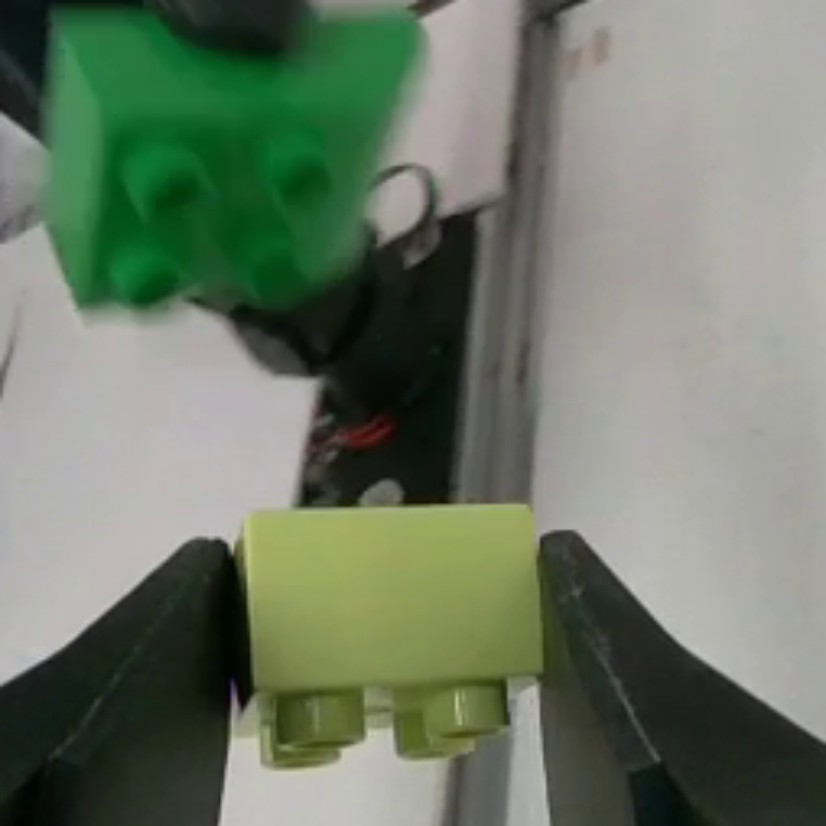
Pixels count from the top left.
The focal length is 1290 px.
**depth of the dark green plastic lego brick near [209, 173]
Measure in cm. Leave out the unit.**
15.2

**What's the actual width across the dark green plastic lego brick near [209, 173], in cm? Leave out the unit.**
4.1

